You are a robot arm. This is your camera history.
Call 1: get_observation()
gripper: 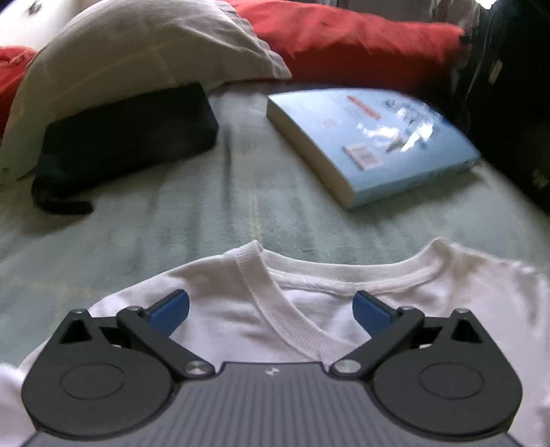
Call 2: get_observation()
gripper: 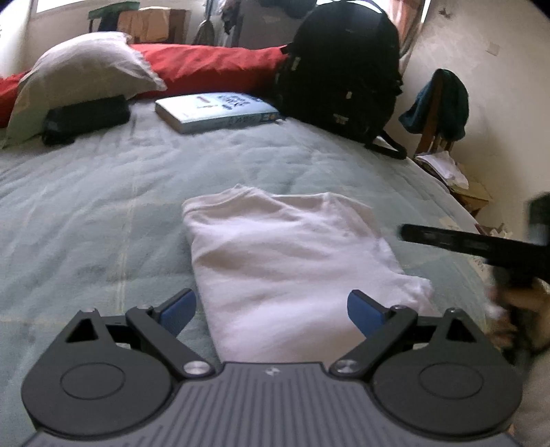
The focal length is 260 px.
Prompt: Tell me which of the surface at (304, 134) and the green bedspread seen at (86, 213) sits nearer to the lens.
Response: green bedspread seen at (86, 213)

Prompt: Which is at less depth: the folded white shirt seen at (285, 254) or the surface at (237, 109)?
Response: folded white shirt seen at (285, 254)

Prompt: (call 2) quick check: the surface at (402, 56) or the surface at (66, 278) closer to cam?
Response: surface at (66, 278)

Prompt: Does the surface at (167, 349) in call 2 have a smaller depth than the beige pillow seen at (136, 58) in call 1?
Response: yes

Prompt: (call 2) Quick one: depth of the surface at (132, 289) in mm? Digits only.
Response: 200

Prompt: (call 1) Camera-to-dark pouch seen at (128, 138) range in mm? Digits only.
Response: 212

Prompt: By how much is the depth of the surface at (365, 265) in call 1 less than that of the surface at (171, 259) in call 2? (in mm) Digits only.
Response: 61

